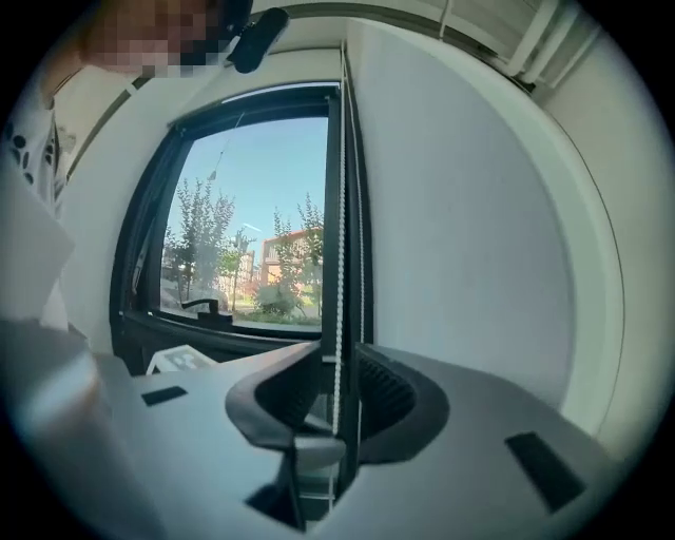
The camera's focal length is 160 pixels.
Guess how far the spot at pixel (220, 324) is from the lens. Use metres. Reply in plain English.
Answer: In camera coordinates, the spot at pixel (220, 324) has a depth of 0.349 metres.
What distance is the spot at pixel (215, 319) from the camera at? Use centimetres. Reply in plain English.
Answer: The range from the camera to the spot at pixel (215, 319) is 35.6 centimetres.
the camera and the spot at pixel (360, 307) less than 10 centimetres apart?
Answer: no
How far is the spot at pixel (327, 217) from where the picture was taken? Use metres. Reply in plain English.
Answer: The z-distance from the camera to the spot at pixel (327, 217) is 0.298 metres.
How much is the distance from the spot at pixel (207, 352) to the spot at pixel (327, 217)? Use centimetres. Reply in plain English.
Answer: Going straight from the spot at pixel (207, 352) to the spot at pixel (327, 217) covers 38.3 centimetres.
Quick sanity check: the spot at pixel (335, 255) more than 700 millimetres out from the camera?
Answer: no
